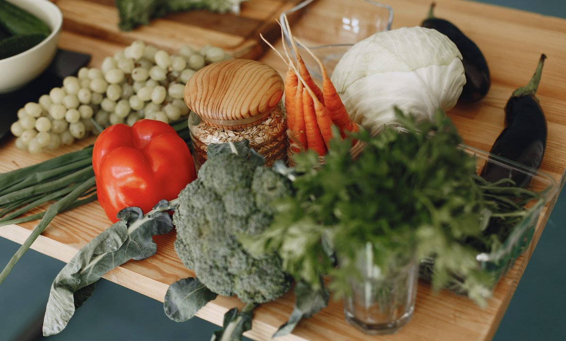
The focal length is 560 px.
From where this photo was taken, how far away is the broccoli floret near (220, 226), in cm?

48.0 centimeters

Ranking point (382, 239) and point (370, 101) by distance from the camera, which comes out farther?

point (370, 101)

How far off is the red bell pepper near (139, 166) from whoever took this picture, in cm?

55.5 centimeters

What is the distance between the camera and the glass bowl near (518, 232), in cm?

45.7 centimeters

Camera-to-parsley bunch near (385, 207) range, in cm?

39.0 centimeters

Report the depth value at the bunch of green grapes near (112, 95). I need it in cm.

70.3 centimeters

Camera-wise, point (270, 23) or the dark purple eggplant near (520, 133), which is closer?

the dark purple eggplant near (520, 133)

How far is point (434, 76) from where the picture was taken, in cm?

61.6 centimeters

